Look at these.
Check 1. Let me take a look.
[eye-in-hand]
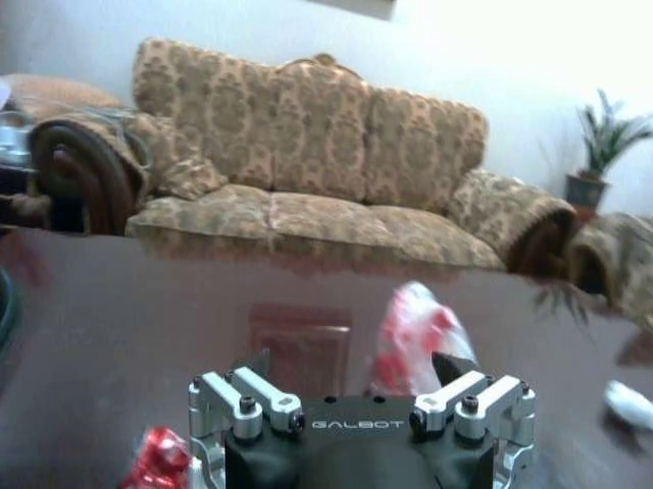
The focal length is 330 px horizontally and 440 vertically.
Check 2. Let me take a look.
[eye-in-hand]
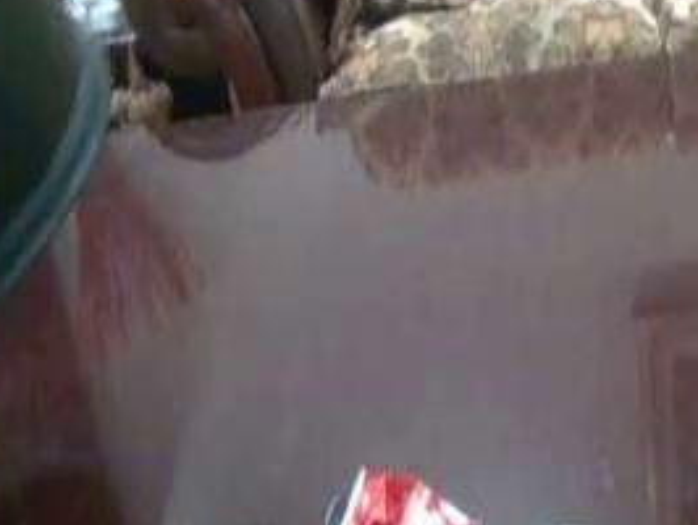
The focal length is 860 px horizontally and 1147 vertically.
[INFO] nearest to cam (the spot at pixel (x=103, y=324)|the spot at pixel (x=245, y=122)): spot at pixel (x=103, y=324)
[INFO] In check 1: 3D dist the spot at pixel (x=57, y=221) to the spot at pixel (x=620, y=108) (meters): 3.69
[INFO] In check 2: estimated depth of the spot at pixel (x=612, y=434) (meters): 0.40
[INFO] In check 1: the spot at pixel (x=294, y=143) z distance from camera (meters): 1.94
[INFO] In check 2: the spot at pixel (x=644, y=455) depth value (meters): 0.39
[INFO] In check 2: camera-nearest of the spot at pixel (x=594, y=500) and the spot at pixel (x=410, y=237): spot at pixel (x=594, y=500)
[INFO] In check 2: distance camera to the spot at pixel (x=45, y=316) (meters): 0.67
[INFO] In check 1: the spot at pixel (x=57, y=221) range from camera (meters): 1.33
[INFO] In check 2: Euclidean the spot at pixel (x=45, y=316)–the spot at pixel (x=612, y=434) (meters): 0.45
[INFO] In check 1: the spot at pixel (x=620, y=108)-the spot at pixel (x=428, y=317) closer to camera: spot at pixel (x=428, y=317)
